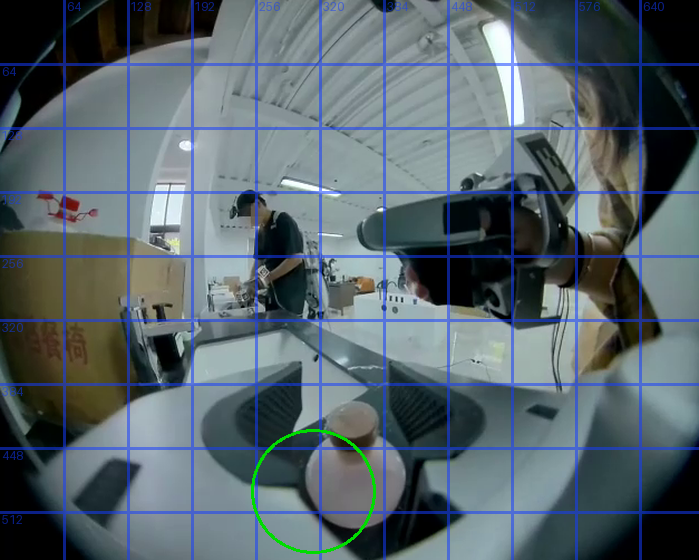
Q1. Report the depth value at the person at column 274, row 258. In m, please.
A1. Approx. 1.16 metres

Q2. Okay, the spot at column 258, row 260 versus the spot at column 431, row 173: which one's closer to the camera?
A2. The spot at column 258, row 260

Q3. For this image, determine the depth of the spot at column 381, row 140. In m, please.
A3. Approx. 2.00 metres

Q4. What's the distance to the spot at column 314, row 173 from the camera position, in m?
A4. Approx. 2.83 metres

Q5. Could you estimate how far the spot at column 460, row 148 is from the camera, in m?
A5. Approx. 1.94 metres

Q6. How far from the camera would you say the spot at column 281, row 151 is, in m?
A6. Approx. 2.07 metres

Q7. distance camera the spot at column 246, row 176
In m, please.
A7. Approx. 2.57 metres

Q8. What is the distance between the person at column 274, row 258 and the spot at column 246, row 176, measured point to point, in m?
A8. Approx. 2.63 metres

